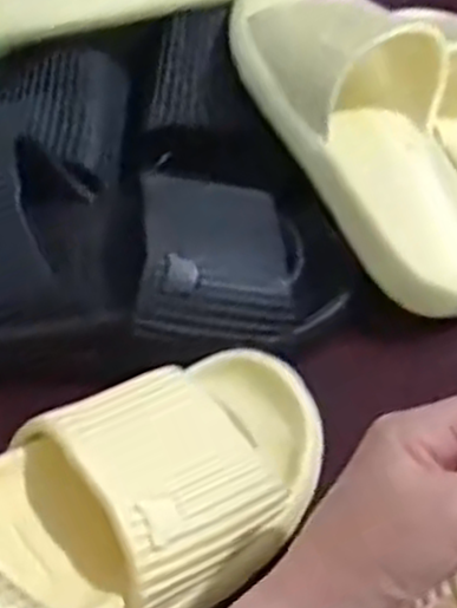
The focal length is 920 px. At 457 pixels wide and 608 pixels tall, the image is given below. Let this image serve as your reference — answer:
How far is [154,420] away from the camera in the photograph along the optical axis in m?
0.42

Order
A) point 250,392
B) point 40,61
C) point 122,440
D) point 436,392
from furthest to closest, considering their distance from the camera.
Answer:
point 40,61, point 436,392, point 250,392, point 122,440

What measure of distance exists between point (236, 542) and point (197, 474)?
36 mm

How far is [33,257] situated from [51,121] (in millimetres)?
143

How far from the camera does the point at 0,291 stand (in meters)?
0.48

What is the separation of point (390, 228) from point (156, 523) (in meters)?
0.22

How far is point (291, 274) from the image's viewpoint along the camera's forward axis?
1.686 ft

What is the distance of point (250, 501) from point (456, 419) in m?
0.11

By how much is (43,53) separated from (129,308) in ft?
0.76

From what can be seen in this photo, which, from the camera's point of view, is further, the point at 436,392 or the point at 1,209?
the point at 436,392

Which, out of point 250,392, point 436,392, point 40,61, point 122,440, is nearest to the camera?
point 122,440

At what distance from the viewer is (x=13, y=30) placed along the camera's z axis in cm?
59.0

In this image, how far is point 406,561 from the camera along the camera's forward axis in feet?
1.07

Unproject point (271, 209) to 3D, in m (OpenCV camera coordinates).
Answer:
(0.024, -0.053, 0.529)

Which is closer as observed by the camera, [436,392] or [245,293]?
[245,293]

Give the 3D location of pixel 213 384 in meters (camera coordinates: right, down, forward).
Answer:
(-0.008, 0.040, 0.451)

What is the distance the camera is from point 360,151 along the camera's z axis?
0.54m

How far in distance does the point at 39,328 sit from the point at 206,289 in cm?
9.0

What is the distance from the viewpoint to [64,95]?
596 mm

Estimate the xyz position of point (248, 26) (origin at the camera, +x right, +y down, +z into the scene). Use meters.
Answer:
(0.012, -0.169, 0.584)

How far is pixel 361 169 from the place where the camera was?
528 mm

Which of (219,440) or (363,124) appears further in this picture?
(363,124)

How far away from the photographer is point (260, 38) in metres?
0.57
